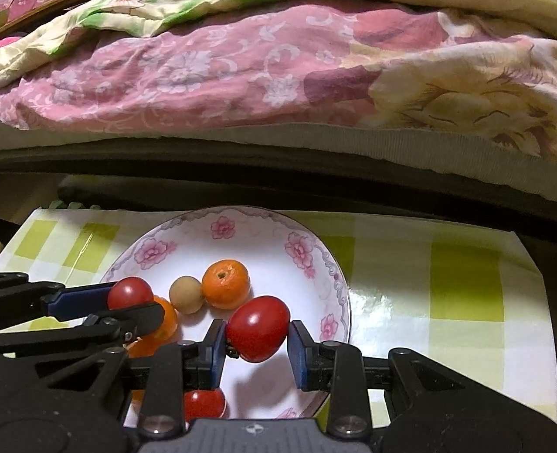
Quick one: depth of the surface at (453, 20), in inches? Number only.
6.3

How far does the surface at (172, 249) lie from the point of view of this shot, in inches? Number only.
9.8

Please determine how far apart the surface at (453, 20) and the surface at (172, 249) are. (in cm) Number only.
26.9

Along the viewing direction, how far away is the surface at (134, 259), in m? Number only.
0.238

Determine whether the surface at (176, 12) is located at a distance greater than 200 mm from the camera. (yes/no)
yes

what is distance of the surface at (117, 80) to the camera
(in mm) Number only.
231

